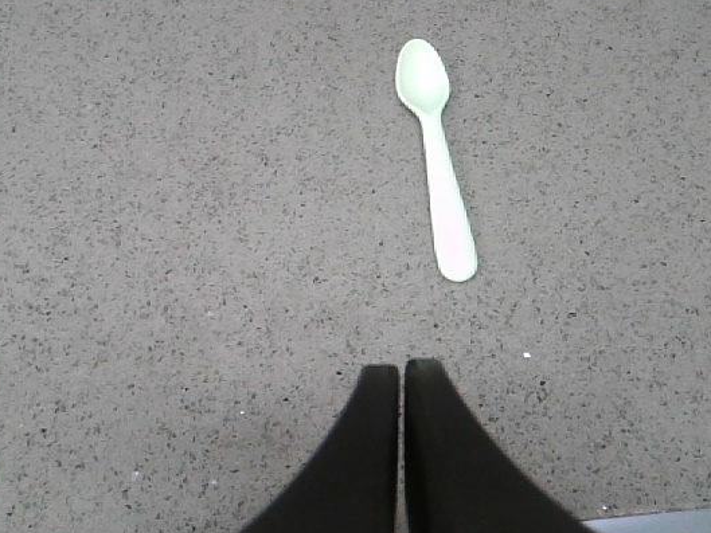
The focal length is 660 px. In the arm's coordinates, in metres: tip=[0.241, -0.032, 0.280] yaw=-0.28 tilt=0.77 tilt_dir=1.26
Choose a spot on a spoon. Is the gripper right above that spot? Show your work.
Spoon: at (438, 177)
Where the gripper would land: (370, 472)
Offset right in the picture ≈ 0.034 m
Offset up in the picture ≈ 0.156 m
Picture right, in the arm's axes = (cos(yaw), sin(yaw)) = (cos(-0.28), sin(-0.28)) = (0.961, -0.276)
Picture up, in the arm's axes = (-sin(yaw), cos(yaw)) = (0.276, 0.961)
Move = offset right × picture right + offset up × picture up = 0.034 × (0.961, -0.276) + 0.156 × (0.276, 0.961) = (0.076, 0.141) m
Target = tip + move = (0.241, -0.032) + (0.076, 0.141) = (0.317, 0.109) m
Length of the move = √(0.076² + 0.141²) = 0.160 m
Lined up (within 0.02 m)? 0.160 ≥ 0.02, so no
